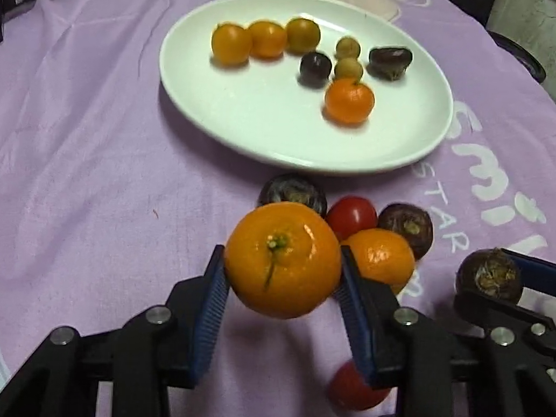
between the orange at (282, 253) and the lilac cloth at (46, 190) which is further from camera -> lilac cloth
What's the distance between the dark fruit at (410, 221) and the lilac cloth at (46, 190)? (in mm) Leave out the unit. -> 245
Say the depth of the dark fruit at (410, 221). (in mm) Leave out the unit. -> 193
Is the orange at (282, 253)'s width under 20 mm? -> nope
